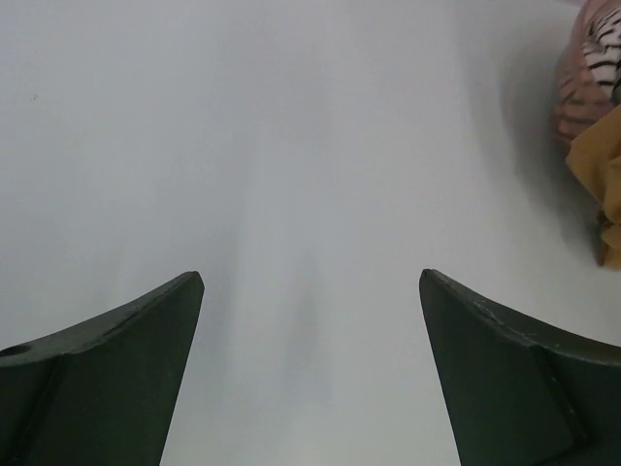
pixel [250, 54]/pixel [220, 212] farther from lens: Pixel [250, 54]
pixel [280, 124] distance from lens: 36.9 centimetres
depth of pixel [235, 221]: 32.4 centimetres
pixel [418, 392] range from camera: 30.3 centimetres
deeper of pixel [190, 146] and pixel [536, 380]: Pixel [190, 146]
